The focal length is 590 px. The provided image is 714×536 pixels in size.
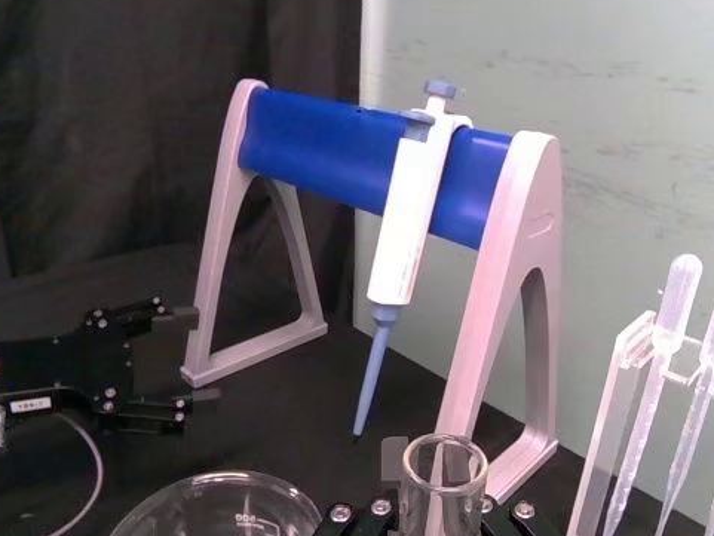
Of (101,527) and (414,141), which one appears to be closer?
(414,141)

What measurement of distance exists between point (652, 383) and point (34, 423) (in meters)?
0.483

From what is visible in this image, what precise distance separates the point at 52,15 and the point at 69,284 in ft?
1.054

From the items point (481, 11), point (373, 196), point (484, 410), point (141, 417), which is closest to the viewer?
point (141, 417)

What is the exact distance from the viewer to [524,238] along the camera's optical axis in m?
0.336

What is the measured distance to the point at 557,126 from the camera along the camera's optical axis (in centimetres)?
74.8

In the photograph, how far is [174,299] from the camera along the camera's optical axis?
0.740m

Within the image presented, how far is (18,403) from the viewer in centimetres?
36.1

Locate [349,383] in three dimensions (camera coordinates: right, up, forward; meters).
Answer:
(-0.007, -0.116, 0.587)

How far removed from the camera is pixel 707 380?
283 mm

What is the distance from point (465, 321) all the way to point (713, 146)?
45.3 cm

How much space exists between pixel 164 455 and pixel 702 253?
24.04 inches

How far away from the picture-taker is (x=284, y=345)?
637 millimetres

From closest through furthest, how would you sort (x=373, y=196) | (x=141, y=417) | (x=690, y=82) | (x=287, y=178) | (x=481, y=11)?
(x=141, y=417) < (x=373, y=196) < (x=287, y=178) < (x=690, y=82) < (x=481, y=11)

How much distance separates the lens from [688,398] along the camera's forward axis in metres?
0.724

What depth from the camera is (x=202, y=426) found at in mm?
517

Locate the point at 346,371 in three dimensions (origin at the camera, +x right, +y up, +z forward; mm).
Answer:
(-10, -107, 606)

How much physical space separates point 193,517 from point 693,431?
0.262 meters

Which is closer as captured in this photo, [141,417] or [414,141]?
[414,141]

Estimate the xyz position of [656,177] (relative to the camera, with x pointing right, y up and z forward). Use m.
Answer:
(0.355, 0.107, 0.673)

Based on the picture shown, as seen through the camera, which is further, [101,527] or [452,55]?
[452,55]

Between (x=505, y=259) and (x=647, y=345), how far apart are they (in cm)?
8.8

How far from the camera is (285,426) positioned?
1.720ft
